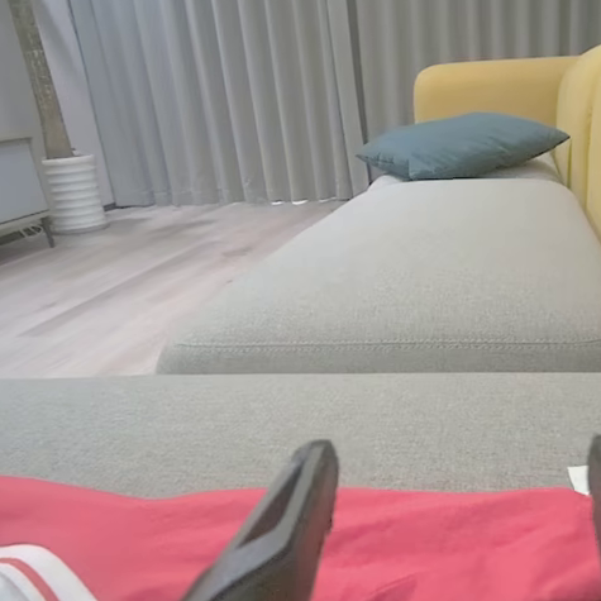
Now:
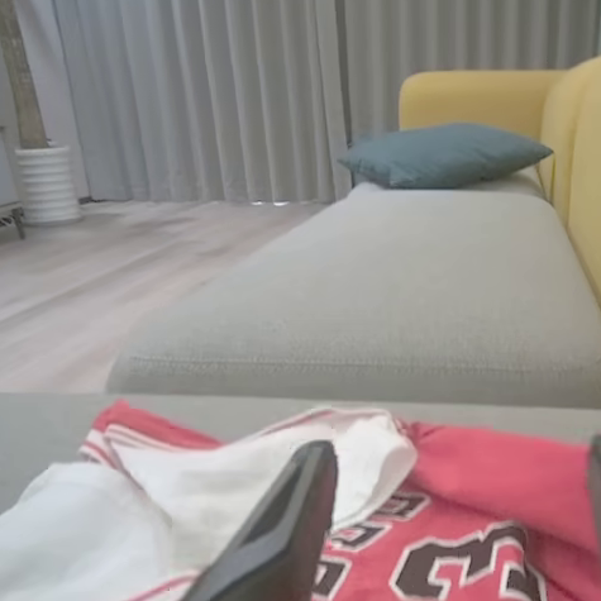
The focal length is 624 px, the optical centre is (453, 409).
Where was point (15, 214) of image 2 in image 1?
[44, 223]
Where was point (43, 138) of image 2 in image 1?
[68, 147]
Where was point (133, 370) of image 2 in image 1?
[181, 355]
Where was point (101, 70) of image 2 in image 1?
[121, 78]
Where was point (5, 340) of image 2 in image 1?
[44, 343]
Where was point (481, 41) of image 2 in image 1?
[493, 30]
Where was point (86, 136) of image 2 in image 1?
[108, 143]
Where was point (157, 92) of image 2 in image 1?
[175, 98]
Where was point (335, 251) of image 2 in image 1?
[363, 239]
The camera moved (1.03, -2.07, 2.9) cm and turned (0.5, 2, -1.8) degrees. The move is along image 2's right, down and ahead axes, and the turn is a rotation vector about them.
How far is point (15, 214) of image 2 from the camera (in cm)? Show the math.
Match in image 1: (44, 223)
Lens distortion: too large to triangulate
Depth by eye ≈ 277.1 cm
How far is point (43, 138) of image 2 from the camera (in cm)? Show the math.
Match in image 1: (68, 147)
Lens distortion: too large to triangulate
Depth by eye ≈ 303.9 cm
